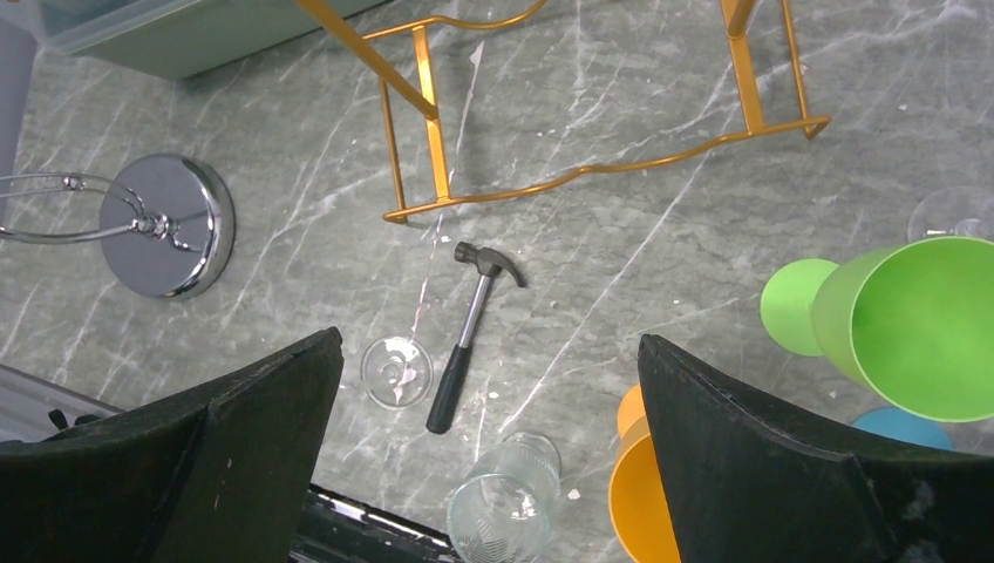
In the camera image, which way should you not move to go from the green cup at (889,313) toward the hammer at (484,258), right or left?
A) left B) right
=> B) right
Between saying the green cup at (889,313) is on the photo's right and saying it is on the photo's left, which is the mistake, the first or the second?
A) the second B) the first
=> A) the second
